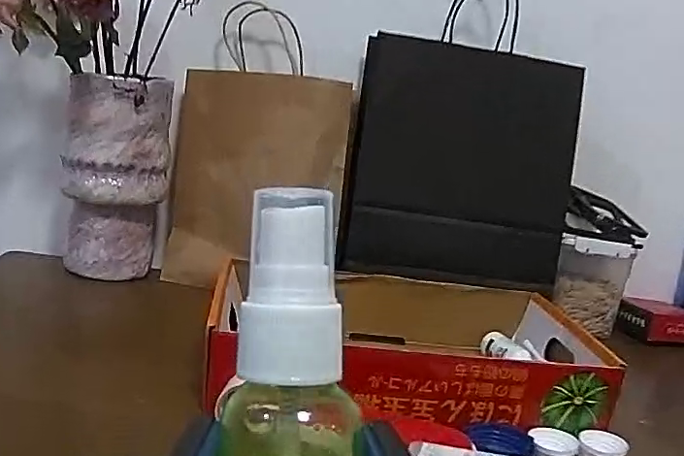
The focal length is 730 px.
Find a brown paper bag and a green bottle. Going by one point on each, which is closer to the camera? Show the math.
Brown paper bag: at (251, 128), depth ≈ 85.8 cm
Green bottle: at (289, 426), depth ≈ 14.3 cm
Compare the depths: 14.3 < 85.8
Closer: green bottle
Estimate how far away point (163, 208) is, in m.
0.91
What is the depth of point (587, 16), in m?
0.87
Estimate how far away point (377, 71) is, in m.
0.80
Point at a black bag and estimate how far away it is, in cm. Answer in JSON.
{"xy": [462, 137], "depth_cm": 80.3}
